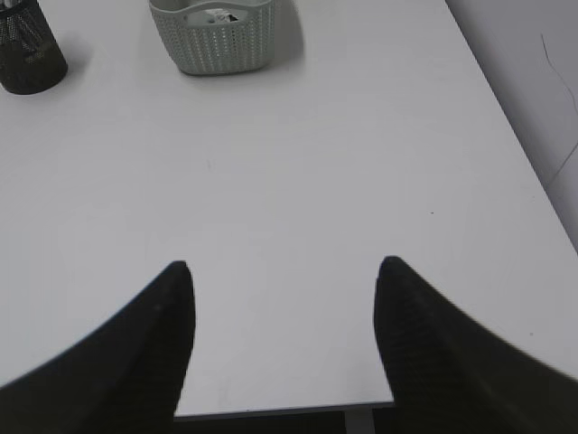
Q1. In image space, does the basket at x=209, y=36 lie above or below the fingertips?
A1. Above.

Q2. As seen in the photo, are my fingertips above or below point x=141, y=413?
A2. Above.

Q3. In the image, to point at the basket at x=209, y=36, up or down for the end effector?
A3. Up.

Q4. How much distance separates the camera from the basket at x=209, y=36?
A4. About 19.2 inches.

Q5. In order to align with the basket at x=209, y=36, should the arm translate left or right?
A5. Left.

